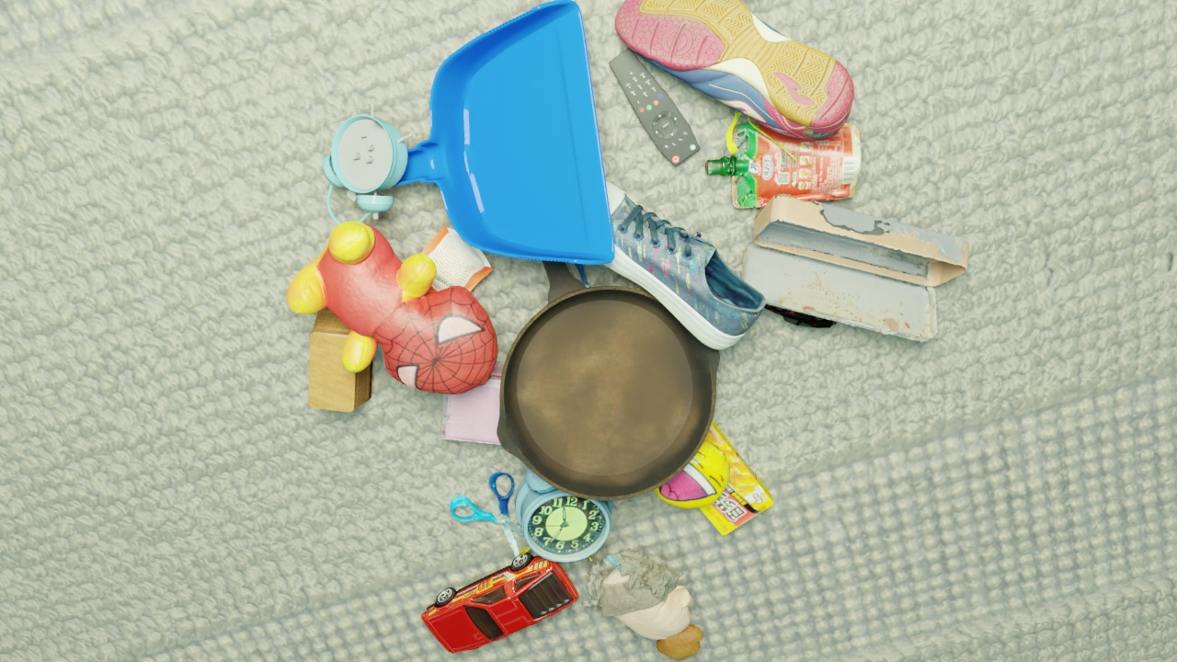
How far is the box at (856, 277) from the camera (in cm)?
87.4
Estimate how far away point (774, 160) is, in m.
0.846
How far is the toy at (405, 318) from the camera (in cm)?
85.5
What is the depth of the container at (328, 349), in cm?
92.2
